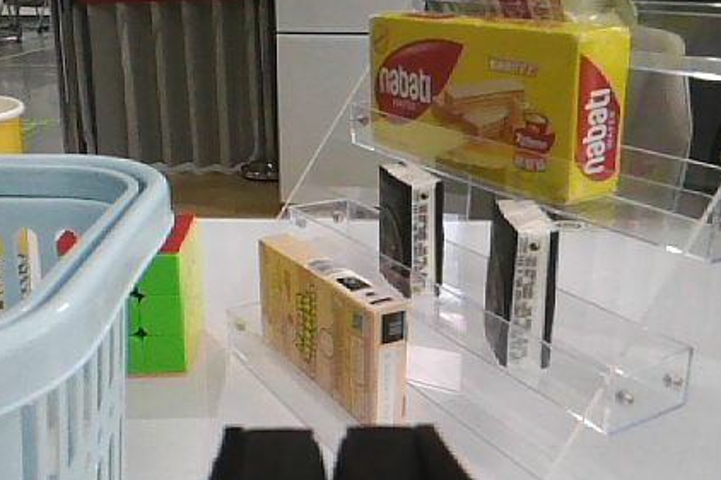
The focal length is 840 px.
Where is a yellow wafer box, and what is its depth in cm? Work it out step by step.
Location: (515, 103)
Endpoints: (492, 181), (501, 19)
Apparent span = √((501 − 492)² + (181 − 19)²) = 162 px
Actual span ≈ 9.2 cm
Depth = focal length × actual span ÷ apparent span = 840 × 9.2 ÷ 162 = 47.7 cm
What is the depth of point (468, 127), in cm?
51.0
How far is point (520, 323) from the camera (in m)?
0.422
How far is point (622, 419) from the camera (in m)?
0.375
